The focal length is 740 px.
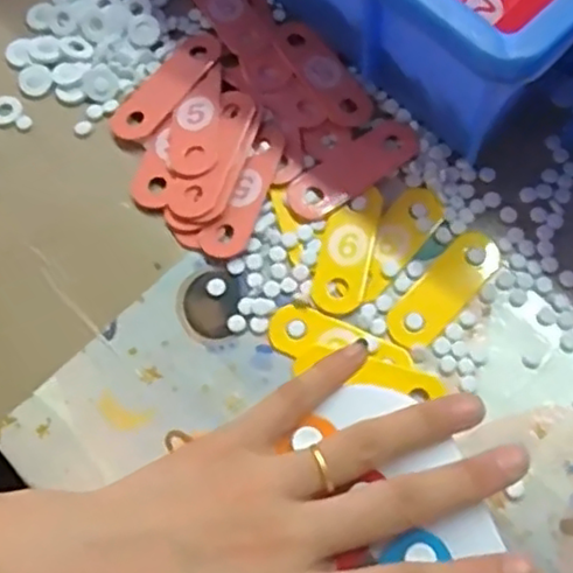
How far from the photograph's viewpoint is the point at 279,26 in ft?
1.229

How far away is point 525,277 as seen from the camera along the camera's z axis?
1.056 feet

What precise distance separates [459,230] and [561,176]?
0.057 metres

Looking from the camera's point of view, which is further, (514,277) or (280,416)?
(514,277)

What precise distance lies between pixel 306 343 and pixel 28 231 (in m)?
0.137

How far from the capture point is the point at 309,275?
0.327 m

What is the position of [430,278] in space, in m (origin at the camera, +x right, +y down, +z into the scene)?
(0.064, -0.004, 0.325)

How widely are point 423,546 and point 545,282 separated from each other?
0.441 ft

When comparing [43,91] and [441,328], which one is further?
[43,91]

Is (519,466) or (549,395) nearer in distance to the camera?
(519,466)

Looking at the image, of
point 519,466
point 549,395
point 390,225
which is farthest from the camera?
point 390,225

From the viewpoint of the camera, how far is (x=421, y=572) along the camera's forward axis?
0.237 metres

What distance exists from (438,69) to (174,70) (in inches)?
5.38

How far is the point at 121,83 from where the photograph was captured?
0.369m

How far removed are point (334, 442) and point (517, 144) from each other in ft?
0.594

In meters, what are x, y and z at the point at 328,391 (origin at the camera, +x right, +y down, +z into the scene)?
(0.016, 0.039, 0.278)

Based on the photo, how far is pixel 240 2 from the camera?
0.384 meters

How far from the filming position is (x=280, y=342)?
1.053 feet

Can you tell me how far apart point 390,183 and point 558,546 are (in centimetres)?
17.1

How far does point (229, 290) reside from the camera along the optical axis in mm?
330

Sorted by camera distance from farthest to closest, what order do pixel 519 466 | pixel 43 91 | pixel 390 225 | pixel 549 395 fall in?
pixel 43 91 > pixel 390 225 > pixel 549 395 > pixel 519 466

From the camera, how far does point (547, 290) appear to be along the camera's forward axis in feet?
1.046

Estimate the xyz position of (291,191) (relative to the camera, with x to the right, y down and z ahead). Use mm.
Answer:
(3, -43, 340)
